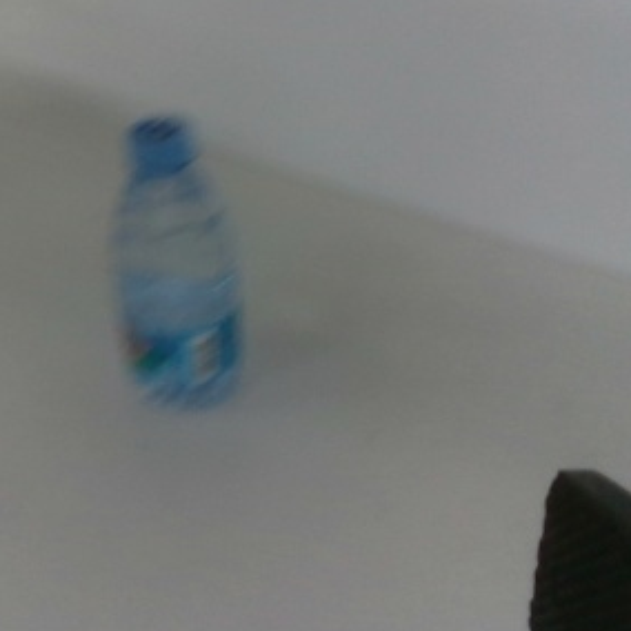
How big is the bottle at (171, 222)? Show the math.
Physical size ≈ 15.2 cm
Opposite edges: (160, 119), (191, 404)
Size in the image = √((191 - 160)² + (404 - 119)²) = 287 px
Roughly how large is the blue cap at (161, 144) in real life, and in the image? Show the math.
Physical size ≈ 3.0 cm
Opposite edges: (130, 153), (192, 137)
Size in the image = √((192 - 130)² + (153 - 137)²) = 64 px
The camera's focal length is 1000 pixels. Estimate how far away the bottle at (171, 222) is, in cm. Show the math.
Distance from the camera = focal length × physical size / size in the image = 1000 × 15.2 / 287 = 53.0 cm
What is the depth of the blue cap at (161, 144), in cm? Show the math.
Distance from the camera = focal length × physical size / size in the image = 1000 × 3.0 / 64 = 46.9 cm
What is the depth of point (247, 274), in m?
0.645
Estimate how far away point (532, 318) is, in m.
0.594
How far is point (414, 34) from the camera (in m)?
0.619
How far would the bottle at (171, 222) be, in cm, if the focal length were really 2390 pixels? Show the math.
Distance from the camera = focal length × physical size / size in the image = 2390 × 15.2 / 287 = 126.6 cm
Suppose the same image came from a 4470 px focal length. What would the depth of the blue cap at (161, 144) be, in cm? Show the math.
Distance from the camera = focal length × physical size / size in the image = 4470 × 3.0 / 64 = 209.5 cm
